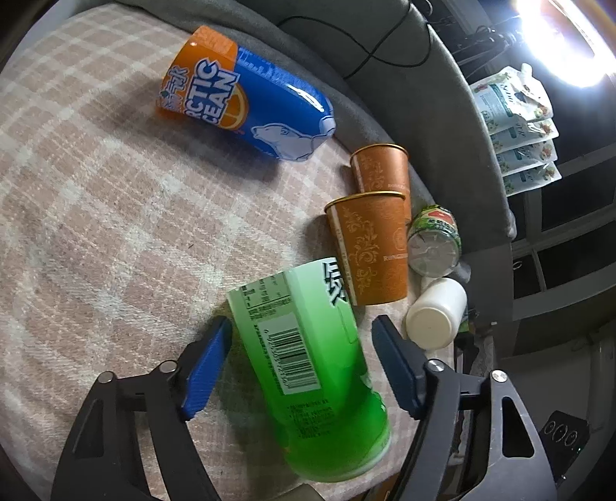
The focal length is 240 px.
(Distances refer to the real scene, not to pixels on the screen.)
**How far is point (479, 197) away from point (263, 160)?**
The 3D distance between point (479, 197) and point (263, 160) comes to 38.9 cm.

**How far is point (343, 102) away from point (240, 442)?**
The 3D distance between point (343, 102) and point (240, 442) comes to 32.6 cm.

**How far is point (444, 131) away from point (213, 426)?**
The 3D distance between point (444, 131) and point (213, 426) comes to 40.3 cm.

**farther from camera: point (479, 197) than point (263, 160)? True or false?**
true

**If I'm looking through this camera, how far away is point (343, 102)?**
The z-distance from the camera to point (343, 102) is 23.2 cm.

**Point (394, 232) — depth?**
Point (394, 232) lies at roughly 16.8 cm from the camera.

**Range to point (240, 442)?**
The camera sees point (240, 442) at a depth of 10.2 cm.

